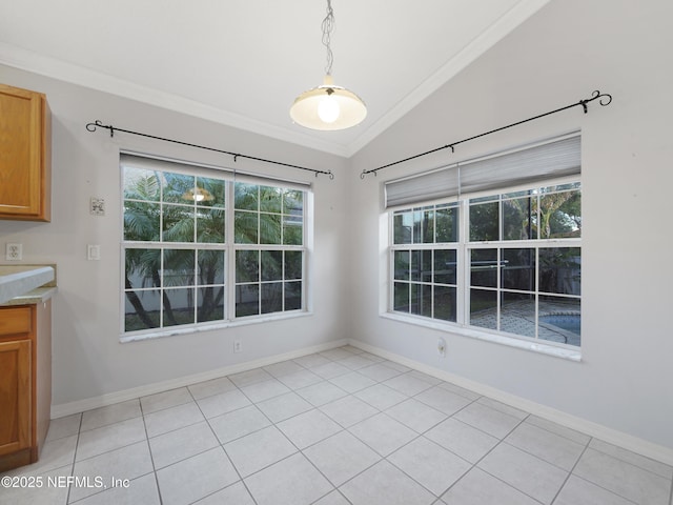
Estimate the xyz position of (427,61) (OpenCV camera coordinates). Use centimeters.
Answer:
(82, -173, 292)

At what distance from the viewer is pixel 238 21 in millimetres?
2342

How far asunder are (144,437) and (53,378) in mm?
905

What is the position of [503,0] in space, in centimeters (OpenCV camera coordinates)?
(125, -189, 242)

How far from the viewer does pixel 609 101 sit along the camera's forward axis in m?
2.16

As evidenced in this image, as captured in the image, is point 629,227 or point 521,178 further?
point 521,178

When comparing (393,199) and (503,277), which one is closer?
(503,277)

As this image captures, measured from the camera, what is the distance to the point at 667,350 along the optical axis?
1960mm

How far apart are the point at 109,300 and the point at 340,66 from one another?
278 cm

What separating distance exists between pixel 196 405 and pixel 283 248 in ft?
5.87

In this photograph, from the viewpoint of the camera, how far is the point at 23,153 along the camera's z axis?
2131 millimetres

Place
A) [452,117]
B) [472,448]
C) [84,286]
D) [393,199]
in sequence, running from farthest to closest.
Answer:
[393,199]
[452,117]
[84,286]
[472,448]

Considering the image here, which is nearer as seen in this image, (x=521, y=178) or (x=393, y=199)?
(x=521, y=178)

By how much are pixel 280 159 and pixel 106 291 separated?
2.09 meters

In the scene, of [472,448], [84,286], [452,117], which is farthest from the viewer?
[452,117]

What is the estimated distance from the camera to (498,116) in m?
2.72

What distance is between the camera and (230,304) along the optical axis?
3.35 metres

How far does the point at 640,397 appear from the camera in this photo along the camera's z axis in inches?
80.2

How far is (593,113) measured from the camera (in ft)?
7.30

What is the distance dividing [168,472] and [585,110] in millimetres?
3520

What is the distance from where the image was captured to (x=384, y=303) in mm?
3865

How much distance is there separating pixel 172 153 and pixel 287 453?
2620 mm

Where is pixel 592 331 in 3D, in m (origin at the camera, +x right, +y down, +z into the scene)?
(1.78, 0.55, 2.23)
